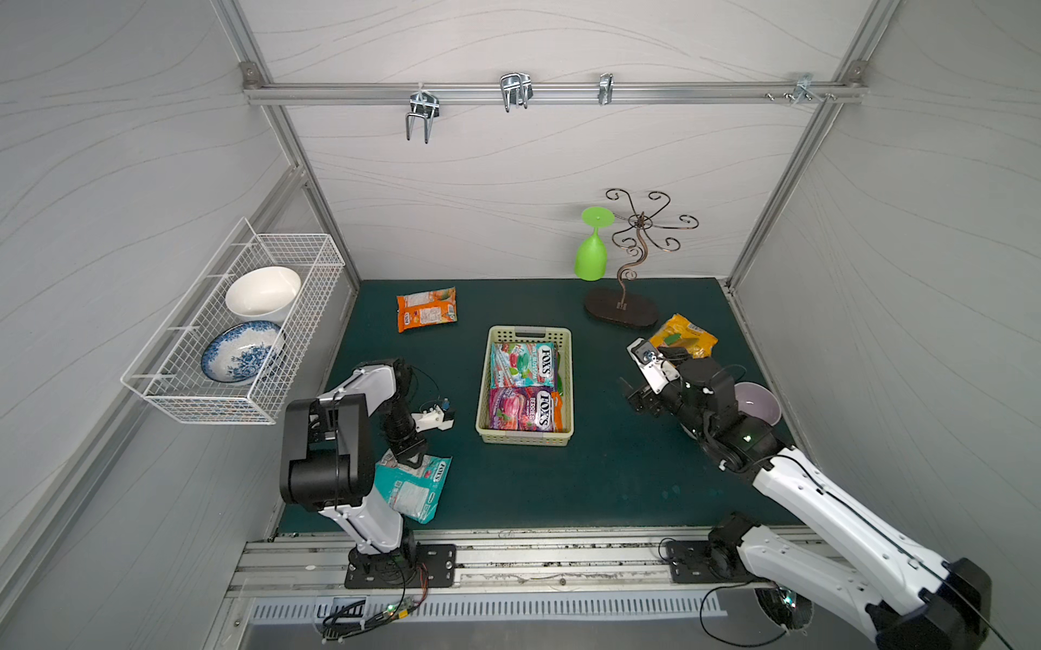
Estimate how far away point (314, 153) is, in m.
0.948
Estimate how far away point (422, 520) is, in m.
0.794
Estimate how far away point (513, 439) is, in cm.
88.6
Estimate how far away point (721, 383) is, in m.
0.547
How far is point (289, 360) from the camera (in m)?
0.640
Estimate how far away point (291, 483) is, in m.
0.462
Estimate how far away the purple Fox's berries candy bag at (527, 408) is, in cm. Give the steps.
Endpoints: (527, 385), (527, 431)
Actual span ~ 10.8 cm
Apparent span = 431 - 385 = 46 px
Focal length ~ 400 px
Distance = focal length * actual span / apparent span = 400 * 10.8 / 46 = 93.9 cm
